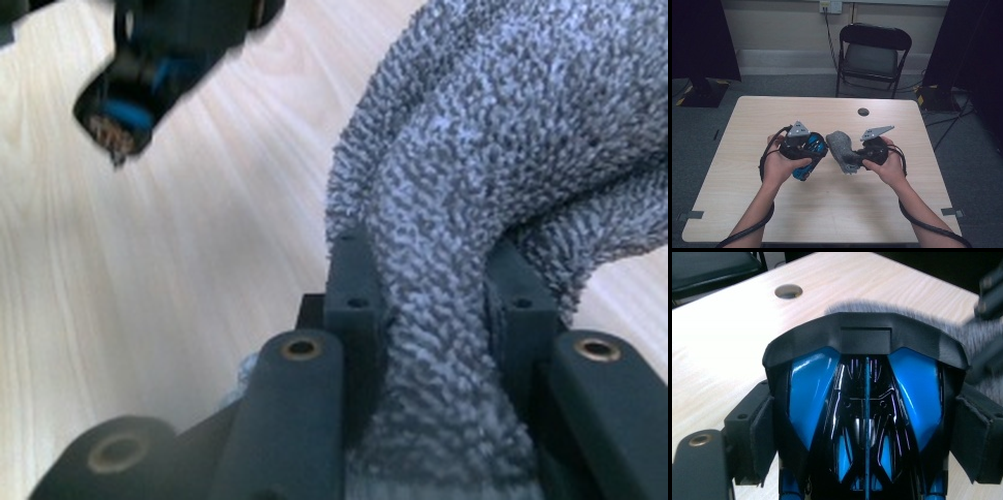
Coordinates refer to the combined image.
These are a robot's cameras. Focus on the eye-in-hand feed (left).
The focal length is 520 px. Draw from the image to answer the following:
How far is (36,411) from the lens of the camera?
238 millimetres

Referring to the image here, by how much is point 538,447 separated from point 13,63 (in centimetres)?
47.3

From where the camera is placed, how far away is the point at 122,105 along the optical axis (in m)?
0.17

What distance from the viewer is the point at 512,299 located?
0.249ft

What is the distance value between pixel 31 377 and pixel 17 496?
0.05 m

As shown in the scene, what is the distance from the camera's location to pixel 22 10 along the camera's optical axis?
196 mm

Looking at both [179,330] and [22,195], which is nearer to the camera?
[179,330]

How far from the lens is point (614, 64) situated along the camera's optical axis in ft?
0.26

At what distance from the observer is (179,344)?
237 millimetres

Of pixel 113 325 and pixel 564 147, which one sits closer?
pixel 564 147

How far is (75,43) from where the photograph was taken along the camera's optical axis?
0.41 m

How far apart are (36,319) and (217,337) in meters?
0.10

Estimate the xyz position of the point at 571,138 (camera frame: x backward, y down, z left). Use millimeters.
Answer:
(-81, -18, -39)

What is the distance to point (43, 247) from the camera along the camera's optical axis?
293mm

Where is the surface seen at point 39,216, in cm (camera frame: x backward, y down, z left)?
(-30.7, -1.9, 16.8)

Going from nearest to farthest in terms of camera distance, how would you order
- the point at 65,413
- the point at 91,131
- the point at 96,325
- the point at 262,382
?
the point at 262,382 → the point at 91,131 → the point at 65,413 → the point at 96,325

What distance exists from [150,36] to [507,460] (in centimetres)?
11.0
